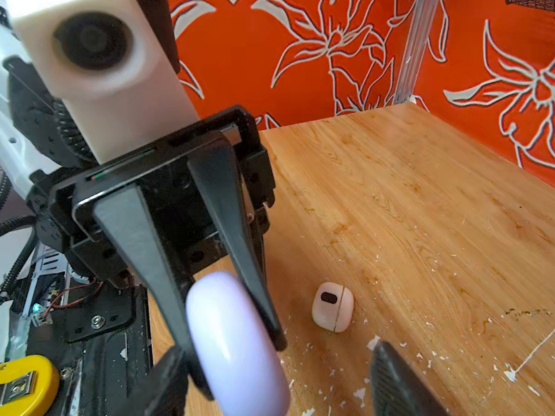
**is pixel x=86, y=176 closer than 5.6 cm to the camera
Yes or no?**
No

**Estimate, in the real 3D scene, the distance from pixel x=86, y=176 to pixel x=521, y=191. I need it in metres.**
About 0.68 m

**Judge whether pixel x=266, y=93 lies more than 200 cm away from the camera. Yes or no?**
No

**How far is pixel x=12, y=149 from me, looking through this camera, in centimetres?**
About 29 cm

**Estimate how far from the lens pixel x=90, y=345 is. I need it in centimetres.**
About 35 cm

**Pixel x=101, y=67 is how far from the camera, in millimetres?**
About 94 mm

